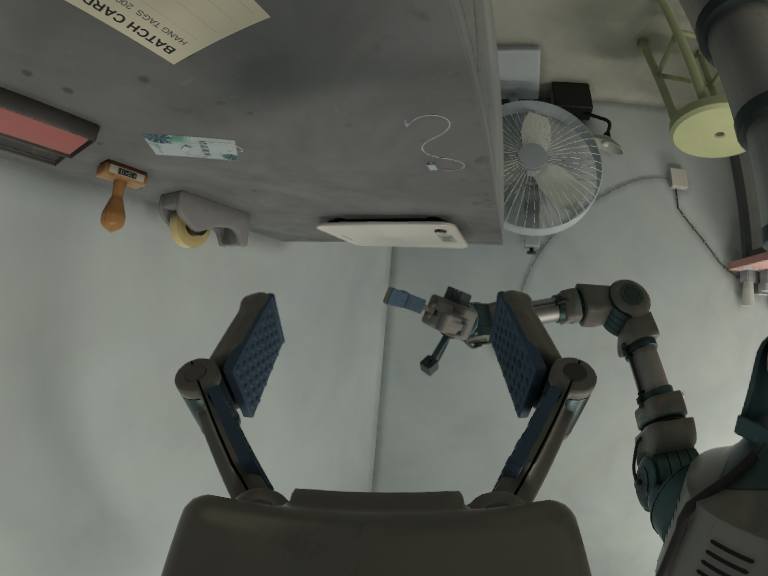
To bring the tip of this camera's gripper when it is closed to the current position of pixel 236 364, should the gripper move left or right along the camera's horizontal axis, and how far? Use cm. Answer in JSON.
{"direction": "left", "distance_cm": 4.6}

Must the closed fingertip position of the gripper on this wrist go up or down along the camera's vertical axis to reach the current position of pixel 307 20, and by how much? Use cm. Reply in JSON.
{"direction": "up", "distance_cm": 14.0}

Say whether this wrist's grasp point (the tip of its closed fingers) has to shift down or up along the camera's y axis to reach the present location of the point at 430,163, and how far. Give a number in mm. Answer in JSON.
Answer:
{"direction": "up", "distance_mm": 125}

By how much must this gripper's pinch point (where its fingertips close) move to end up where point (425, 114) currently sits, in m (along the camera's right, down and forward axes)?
(0.027, -0.131, 0.080)

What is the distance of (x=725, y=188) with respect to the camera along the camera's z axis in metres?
0.99

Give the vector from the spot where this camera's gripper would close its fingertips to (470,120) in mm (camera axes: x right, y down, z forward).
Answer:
(58, -128, 80)

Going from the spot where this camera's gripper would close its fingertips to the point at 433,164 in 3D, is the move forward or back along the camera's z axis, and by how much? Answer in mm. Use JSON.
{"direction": "forward", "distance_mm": 159}

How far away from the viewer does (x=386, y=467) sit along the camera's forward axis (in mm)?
1463

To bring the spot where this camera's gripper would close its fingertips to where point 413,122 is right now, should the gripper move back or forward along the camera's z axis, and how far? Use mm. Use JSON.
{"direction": "forward", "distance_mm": 93}

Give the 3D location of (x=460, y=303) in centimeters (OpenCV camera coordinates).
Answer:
(12.1, 2.4, 54.5)

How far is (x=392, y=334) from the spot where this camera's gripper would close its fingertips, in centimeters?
137.9

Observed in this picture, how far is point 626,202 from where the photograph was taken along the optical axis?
1182mm

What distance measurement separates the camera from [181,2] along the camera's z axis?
10.4cm

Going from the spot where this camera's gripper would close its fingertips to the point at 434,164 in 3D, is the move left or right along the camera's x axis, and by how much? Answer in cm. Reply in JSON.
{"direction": "right", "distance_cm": 4.4}

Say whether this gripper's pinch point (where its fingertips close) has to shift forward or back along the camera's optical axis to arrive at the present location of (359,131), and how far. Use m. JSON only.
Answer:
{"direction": "forward", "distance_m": 0.113}

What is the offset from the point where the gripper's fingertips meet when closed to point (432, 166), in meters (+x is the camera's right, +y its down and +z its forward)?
(0.043, -0.122, 0.163)

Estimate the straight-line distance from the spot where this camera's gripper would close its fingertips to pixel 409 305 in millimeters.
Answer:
417
